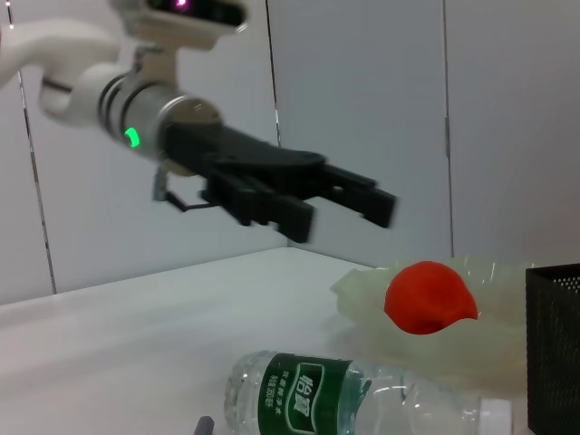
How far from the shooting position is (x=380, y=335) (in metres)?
0.454

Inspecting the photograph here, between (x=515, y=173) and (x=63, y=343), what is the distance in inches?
20.54

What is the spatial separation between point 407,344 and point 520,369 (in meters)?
0.098

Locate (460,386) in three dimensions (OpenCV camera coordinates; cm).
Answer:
(12.9, 13.1, 43.3)

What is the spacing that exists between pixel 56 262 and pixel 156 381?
0.415 m

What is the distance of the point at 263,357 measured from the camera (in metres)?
0.376

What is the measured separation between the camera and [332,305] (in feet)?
2.160

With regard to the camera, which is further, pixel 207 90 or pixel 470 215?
pixel 207 90

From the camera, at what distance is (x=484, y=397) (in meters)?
0.414

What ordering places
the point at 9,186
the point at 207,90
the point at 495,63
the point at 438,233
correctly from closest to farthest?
the point at 495,63, the point at 438,233, the point at 9,186, the point at 207,90

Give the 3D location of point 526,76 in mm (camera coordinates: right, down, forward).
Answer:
(232, -143, 556)

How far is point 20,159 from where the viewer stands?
789mm

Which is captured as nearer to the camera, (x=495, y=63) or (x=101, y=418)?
(x=101, y=418)

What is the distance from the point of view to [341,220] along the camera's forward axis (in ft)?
2.856

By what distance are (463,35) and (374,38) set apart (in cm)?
15.4

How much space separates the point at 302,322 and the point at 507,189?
0.872 ft

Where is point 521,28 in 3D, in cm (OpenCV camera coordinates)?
(22.5, -19.0, 55.3)

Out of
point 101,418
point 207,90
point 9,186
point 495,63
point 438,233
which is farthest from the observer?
point 207,90

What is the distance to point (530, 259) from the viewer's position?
0.584 m

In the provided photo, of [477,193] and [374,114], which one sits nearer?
[477,193]

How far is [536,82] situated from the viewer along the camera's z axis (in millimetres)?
548

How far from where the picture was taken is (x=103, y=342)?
60.1 cm

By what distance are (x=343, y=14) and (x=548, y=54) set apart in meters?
0.338
